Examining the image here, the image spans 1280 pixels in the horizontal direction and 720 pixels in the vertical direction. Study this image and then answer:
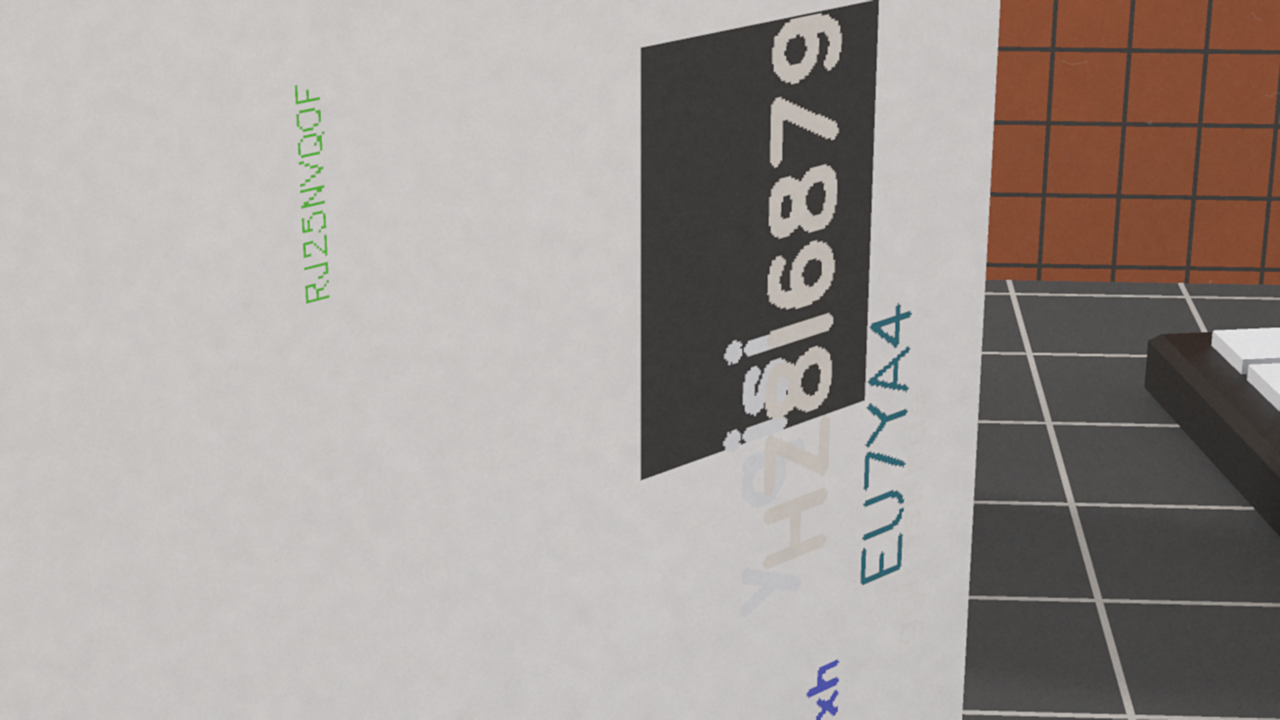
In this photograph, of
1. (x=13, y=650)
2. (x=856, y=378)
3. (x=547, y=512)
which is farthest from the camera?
(x=856, y=378)

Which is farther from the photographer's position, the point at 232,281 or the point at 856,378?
the point at 856,378

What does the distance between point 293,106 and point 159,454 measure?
25 mm

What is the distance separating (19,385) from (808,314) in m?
0.07

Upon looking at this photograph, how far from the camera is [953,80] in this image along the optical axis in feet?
0.66

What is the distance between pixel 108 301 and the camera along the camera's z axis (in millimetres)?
152

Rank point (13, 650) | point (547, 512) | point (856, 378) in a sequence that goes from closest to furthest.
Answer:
point (13, 650) → point (547, 512) → point (856, 378)

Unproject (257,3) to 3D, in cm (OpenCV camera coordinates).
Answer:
(-2.5, -2.3, 15.3)

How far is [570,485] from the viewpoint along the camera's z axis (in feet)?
0.60

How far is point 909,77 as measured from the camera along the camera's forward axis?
198 millimetres

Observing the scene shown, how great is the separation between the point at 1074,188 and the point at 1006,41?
0.06m

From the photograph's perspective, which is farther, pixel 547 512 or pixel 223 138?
pixel 547 512

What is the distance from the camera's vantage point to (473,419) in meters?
0.17

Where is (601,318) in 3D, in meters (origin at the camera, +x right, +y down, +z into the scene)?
(-0.003, -0.003, 0.182)

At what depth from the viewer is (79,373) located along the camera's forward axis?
152 mm

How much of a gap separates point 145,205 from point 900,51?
71 millimetres

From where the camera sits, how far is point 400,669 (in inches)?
6.97

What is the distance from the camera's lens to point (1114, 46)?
78.9cm

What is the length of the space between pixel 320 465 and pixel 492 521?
0.058 feet

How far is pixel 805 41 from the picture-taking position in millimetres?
189

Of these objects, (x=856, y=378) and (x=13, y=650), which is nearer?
(x=13, y=650)

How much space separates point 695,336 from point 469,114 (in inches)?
1.23

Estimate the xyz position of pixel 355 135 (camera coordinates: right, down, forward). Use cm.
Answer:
(-1.9, -1.5, 16.1)
